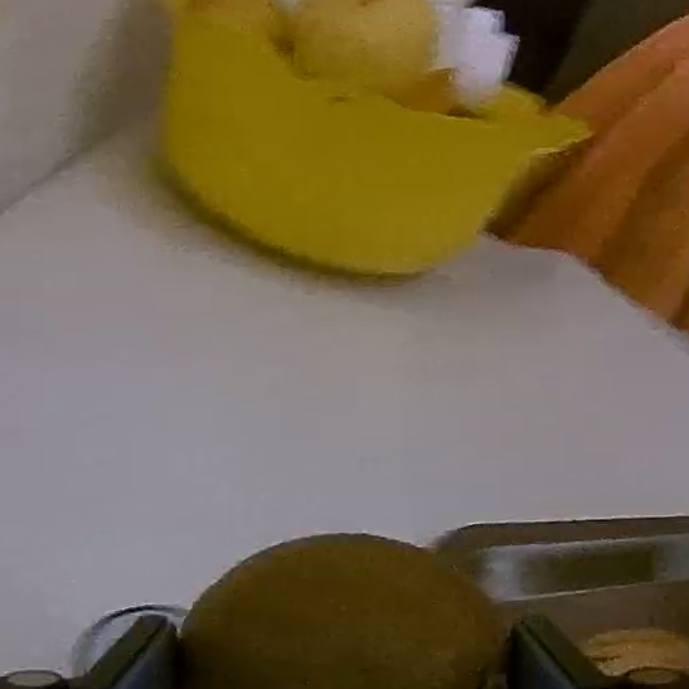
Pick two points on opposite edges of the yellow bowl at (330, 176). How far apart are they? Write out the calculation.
Actual size ≈ 16.1 cm
Edge pixels: (164, 119), (508, 198)
Size in pixels = √((508 - 164)² + (198 - 119)²) = 353 px
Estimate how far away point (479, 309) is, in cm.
47.0
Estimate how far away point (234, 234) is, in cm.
43.0
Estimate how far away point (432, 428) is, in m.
0.357
